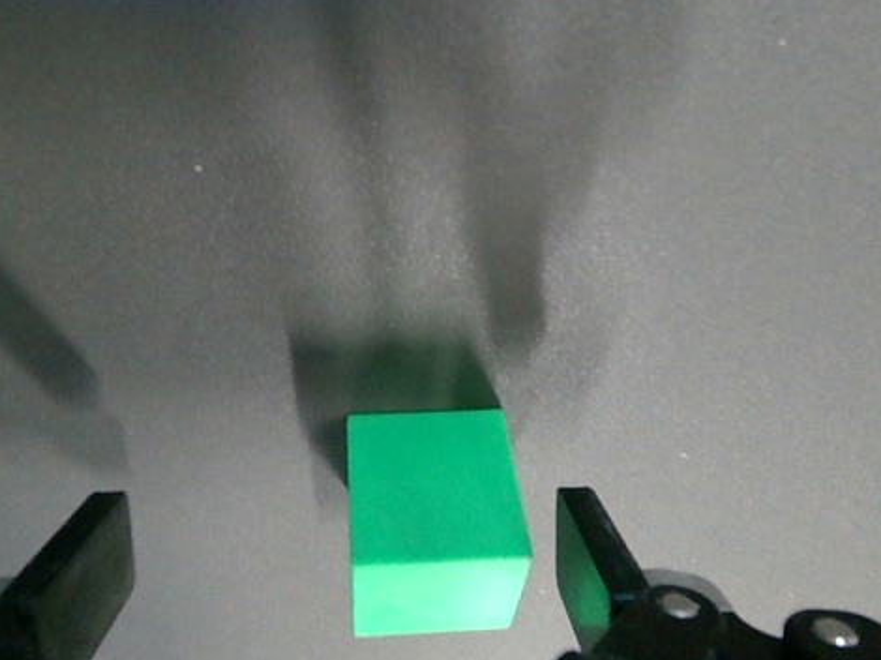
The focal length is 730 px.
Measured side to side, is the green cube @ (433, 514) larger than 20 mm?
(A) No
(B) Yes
B
